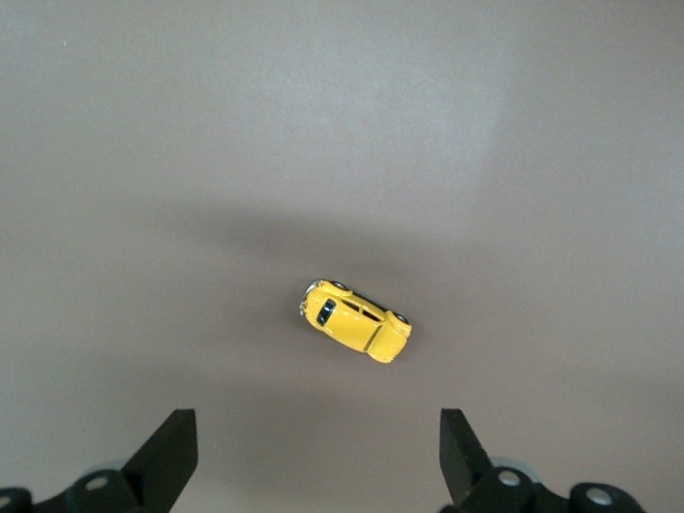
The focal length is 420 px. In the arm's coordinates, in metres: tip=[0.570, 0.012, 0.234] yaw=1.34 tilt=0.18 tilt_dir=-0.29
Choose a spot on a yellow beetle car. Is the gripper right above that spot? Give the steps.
Yellow beetle car: at (361, 325)
Going straight down, the gripper lands at: (336, 259)
Error right in the picture ~ 0.023 m
Error up in the picture ~ -0.053 m
Picture right, in the arm's axes = (cos(yaw), sin(yaw)) = (cos(1.34), sin(1.34)) = (0.229, 0.973)
Picture up, in the arm's axes = (-sin(yaw), cos(yaw)) = (-0.973, 0.229)
Move = error right * picture right + error up * picture up = 0.023 * (0.229, 0.973) + (-0.053) * (-0.973, 0.229) = (0.057, 0.010) m
New position = tip + move = (0.570, 0.012) + (0.057, 0.010) = (0.627, 0.022) m
Distance to move = sqrt(0.057**2 + 0.010**2) = 0.058 m
Lined up (within 0.02 m)? 0.058 >= 0.02, so no
